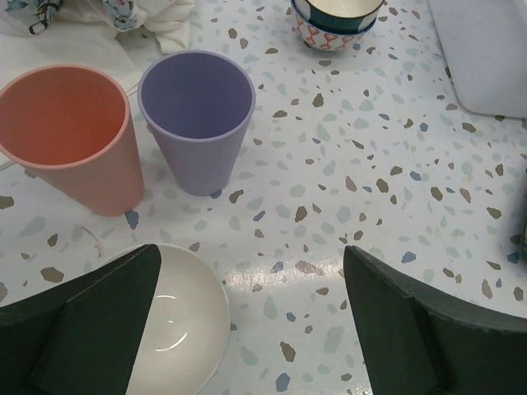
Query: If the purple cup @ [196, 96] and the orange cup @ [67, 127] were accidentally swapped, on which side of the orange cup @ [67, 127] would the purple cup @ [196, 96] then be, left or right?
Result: left
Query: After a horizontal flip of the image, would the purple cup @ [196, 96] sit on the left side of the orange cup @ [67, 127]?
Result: yes
